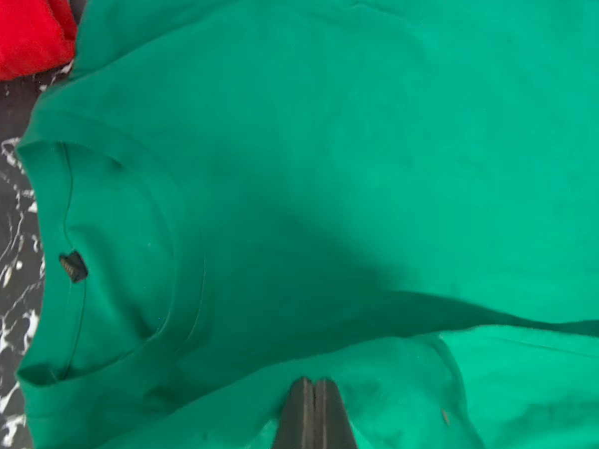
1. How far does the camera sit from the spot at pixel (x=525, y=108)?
~0.242 metres
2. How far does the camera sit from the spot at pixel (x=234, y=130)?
~0.231 metres
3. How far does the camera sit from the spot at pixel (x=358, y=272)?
~0.233 metres
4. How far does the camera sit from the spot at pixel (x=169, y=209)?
~0.226 metres
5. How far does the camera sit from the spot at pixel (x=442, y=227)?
~0.235 metres
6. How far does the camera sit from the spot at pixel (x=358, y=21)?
~0.237 metres
